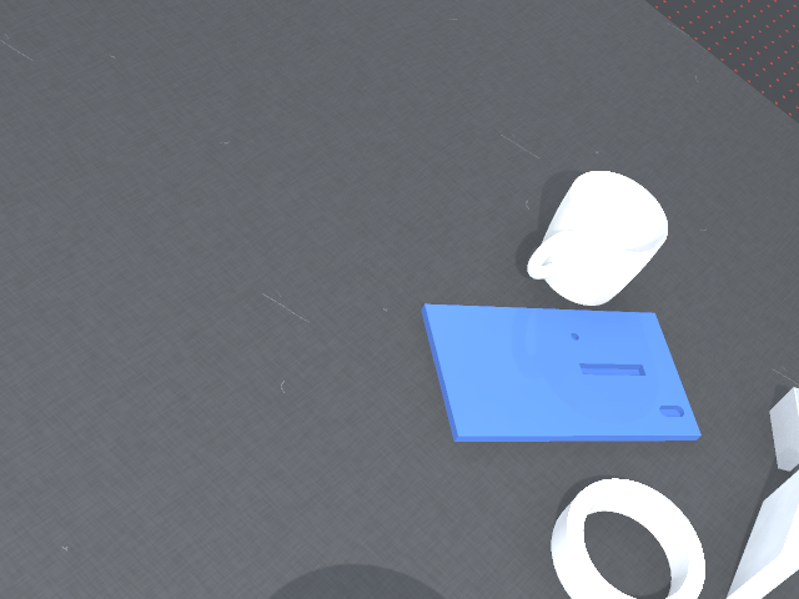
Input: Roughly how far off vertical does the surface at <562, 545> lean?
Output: 1°
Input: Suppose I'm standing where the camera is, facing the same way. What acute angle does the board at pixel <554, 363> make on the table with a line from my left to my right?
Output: 12°
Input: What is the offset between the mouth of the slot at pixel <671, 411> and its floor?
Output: 0.005 metres
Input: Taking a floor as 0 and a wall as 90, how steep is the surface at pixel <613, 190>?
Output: 89°
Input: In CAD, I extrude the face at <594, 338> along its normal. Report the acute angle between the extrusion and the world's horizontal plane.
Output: 90°
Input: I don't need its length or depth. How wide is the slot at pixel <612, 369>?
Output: 0.010 metres
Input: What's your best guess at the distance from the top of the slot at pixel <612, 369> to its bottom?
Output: 0.007 metres
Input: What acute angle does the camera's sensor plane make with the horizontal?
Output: 42°
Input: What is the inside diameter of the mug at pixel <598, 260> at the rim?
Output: 0.078 metres
